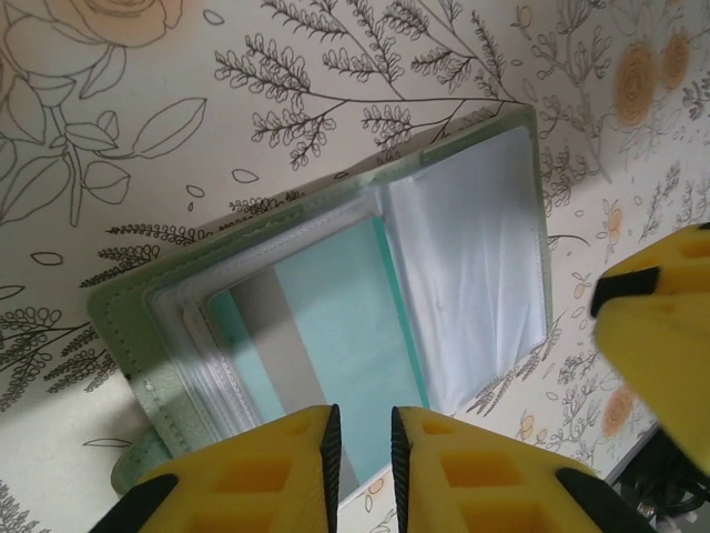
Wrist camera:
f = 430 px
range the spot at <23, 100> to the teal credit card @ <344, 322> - 9 cm.
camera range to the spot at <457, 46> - 14 cm.
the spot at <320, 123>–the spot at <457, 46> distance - 6 cm.
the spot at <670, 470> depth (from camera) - 35 cm.
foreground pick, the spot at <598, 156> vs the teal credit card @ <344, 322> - The teal credit card @ <344, 322>.
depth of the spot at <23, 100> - 8 cm.
